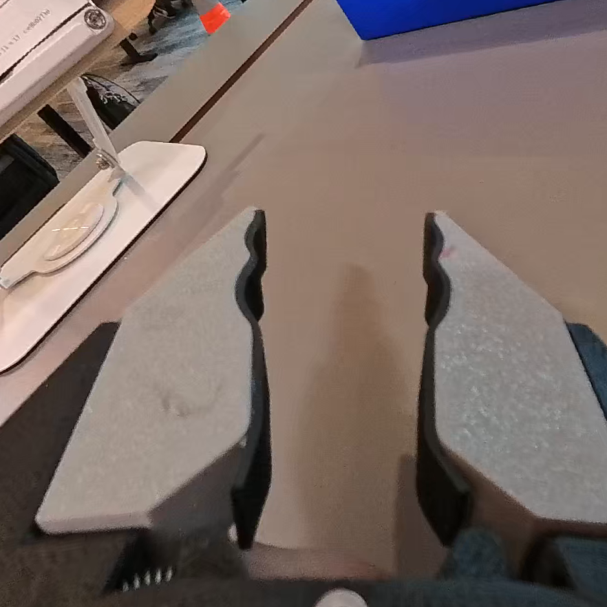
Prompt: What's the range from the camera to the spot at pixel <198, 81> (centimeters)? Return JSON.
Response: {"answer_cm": 55.7}

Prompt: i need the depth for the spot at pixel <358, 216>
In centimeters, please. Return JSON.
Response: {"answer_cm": 27.2}

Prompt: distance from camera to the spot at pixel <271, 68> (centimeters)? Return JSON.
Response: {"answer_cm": 47.0}

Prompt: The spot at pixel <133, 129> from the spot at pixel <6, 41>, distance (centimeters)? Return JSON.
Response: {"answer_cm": 27.1}

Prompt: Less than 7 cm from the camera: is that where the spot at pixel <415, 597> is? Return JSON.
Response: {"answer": true}

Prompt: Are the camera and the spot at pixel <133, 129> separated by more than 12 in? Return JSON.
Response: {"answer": true}

